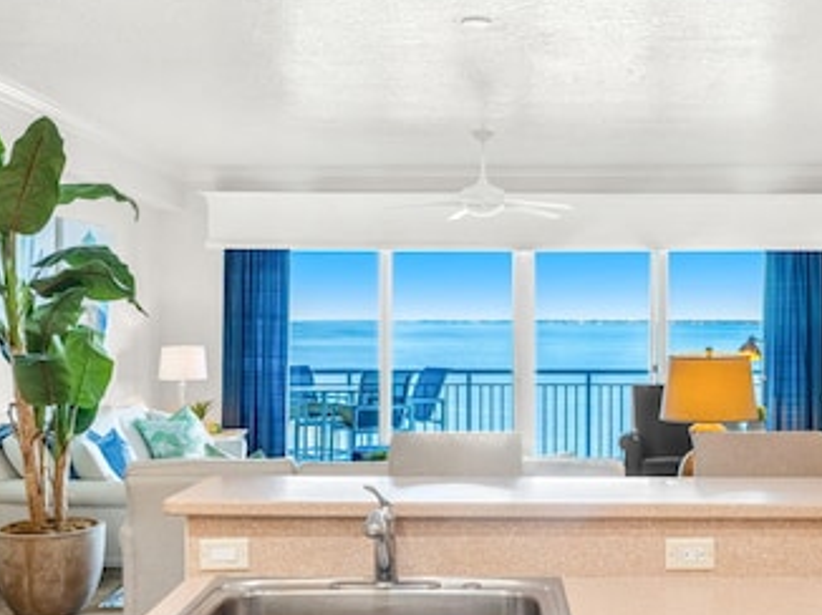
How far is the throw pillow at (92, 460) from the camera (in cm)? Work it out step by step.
Edges: (80, 435), (113, 481)
Actual size ≈ 30.9 cm
Apparent size = √((113 − 80)² + (481 − 435)²) = 57 px
Focal length ≈ 1060 px
Distance = focal length × actual size ÷ apparent size = 1060 × 30.9 ÷ 57 = 574.6 cm
